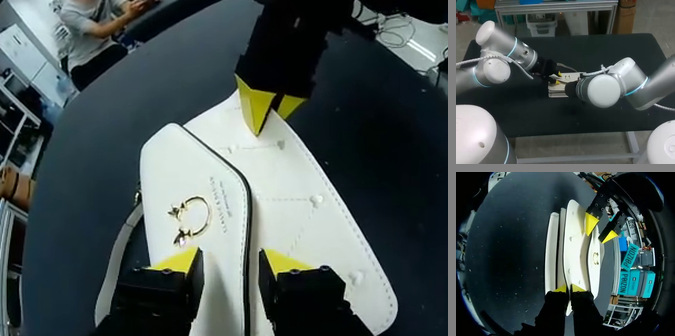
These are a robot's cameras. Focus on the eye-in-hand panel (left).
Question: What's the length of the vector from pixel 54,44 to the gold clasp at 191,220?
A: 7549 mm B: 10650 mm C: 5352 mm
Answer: C: 5352 mm

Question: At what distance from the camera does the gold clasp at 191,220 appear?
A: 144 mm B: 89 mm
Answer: A: 144 mm

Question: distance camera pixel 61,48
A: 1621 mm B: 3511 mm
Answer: B: 3511 mm

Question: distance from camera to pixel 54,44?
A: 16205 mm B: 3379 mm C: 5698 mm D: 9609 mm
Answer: B: 3379 mm

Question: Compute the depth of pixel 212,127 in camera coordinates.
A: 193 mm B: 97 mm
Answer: A: 193 mm

